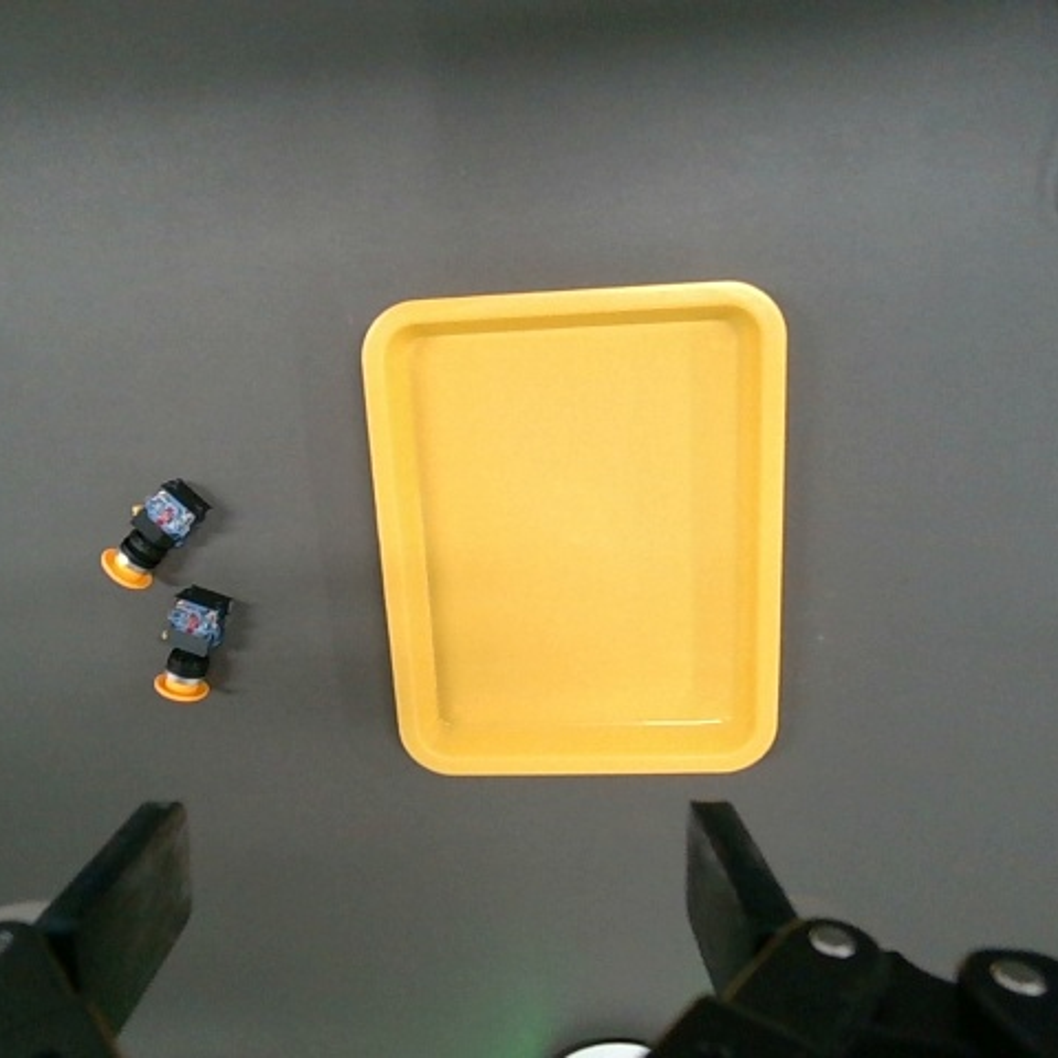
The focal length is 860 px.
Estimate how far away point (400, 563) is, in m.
0.576
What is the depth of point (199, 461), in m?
0.609
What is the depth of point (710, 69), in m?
0.510
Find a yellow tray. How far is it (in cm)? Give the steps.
Pixel: (578, 530)
Edge pixels: (573, 292), (585, 775)
Size in the image = sqrt((585 - 573)^2 + (775 - 292)^2) = 483 px
True size ≈ 33.4 cm
Depth = focal length * true size / size in the image = 860 * 33.4 / 483 = 59.5 cm
